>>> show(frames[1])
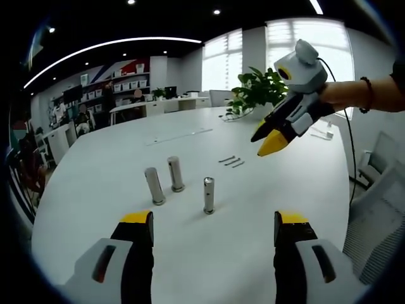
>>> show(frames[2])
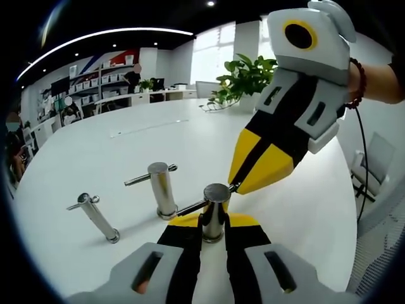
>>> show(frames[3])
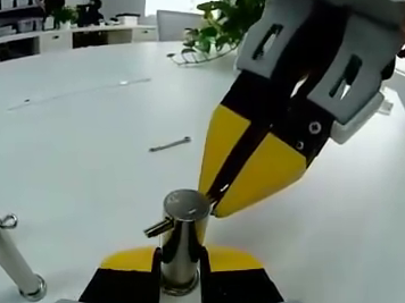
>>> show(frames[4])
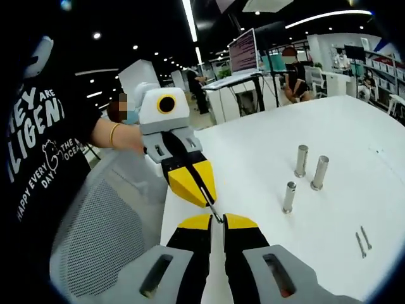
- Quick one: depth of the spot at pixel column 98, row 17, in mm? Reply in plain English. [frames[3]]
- The camera is 3049 millimeters from the spot at pixel column 98, row 17.
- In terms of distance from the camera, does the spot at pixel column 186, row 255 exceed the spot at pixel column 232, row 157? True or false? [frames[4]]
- False
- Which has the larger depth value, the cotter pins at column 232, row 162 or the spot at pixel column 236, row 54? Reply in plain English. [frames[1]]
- The spot at pixel column 236, row 54 is more distant.
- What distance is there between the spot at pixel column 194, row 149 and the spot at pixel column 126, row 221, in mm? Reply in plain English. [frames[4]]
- That's roughly 214 millimeters.
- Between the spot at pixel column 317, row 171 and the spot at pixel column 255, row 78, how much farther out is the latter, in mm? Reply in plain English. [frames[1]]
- Close to 426 millimeters.
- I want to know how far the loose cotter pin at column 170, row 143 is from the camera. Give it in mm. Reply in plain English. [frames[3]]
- The camera is 264 millimeters from the loose cotter pin at column 170, row 143.
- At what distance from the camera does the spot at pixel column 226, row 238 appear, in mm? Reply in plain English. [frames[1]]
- Roughly 154 millimeters.
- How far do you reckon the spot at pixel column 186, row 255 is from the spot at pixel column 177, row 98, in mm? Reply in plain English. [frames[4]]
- Just about 176 millimeters.
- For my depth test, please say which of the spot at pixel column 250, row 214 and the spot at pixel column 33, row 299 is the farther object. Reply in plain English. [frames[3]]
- The spot at pixel column 250, row 214 is further away.
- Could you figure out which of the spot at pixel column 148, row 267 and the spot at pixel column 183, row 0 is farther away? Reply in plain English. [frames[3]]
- That's the spot at pixel column 183, row 0.
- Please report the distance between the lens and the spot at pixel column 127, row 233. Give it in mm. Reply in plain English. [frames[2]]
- It's 107 millimeters away.
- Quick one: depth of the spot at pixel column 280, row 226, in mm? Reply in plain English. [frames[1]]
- Looks like 79 millimeters.
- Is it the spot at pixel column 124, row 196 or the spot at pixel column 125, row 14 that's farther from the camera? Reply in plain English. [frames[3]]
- I think the spot at pixel column 125, row 14.
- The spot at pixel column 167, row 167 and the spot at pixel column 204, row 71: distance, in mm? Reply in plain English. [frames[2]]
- About 4189 millimeters apart.
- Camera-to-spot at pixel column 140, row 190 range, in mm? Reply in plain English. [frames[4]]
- That's 287 millimeters.
